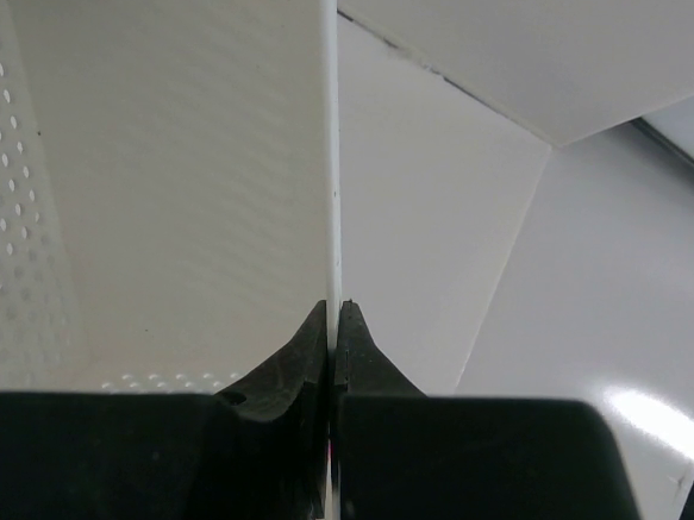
| depth of the point at (517, 74) (centimetres) | 58.0 |
| depth of the point at (583, 68) (centimetres) | 52.0 |
| depth of the point at (61, 336) (centimetres) | 23.2 |
| depth of the point at (468, 190) (centimetres) | 67.4 |
| depth of the point at (637, 113) (centimetres) | 54.9 |
| depth of the point at (214, 50) (centimetres) | 19.8 |
| the point at (494, 175) range from camera (centimetres) | 68.4 |
